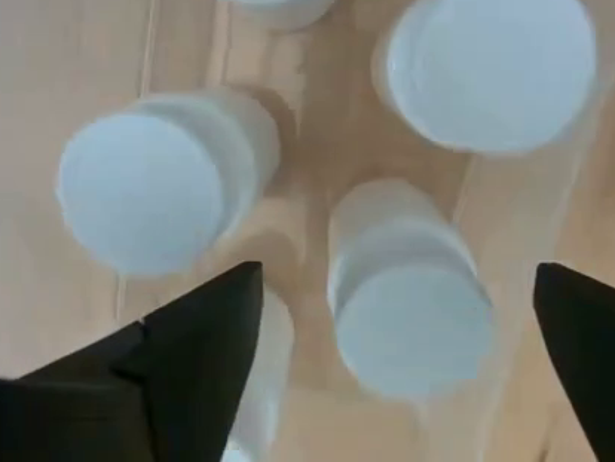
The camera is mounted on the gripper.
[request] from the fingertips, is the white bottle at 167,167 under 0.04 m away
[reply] No.
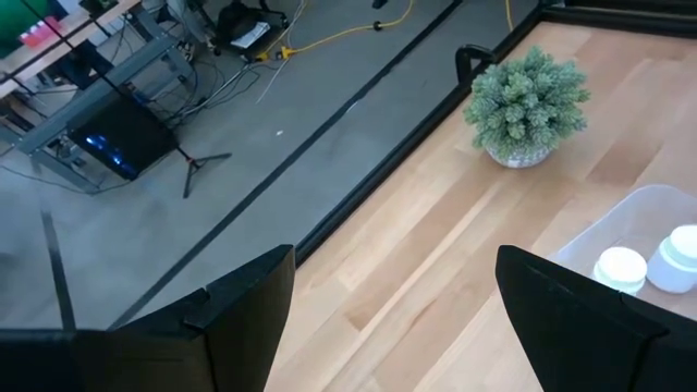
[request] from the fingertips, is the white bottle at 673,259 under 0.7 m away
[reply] Yes.
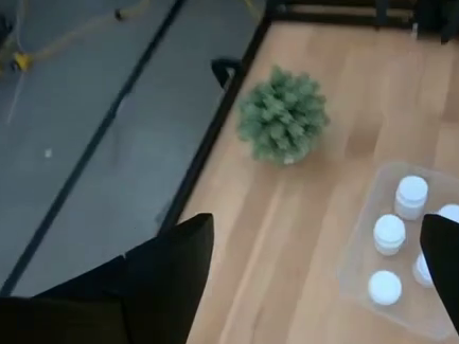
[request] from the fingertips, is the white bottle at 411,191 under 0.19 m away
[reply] No.
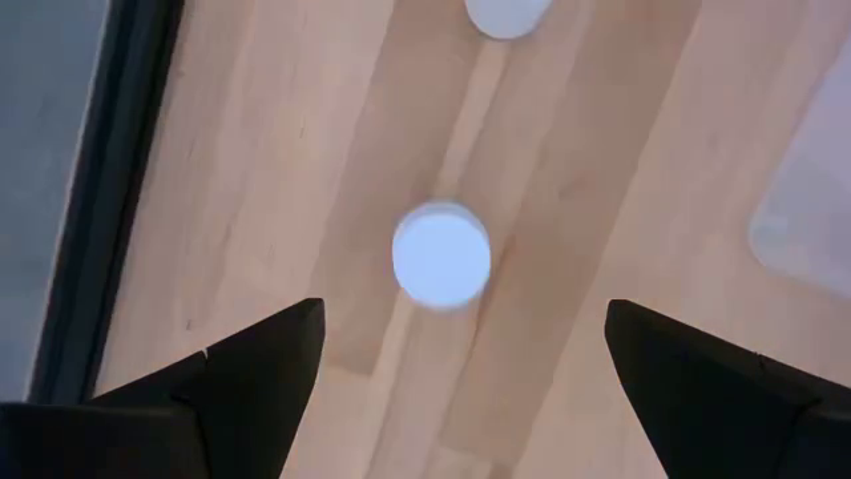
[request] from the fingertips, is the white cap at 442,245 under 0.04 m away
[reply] No.
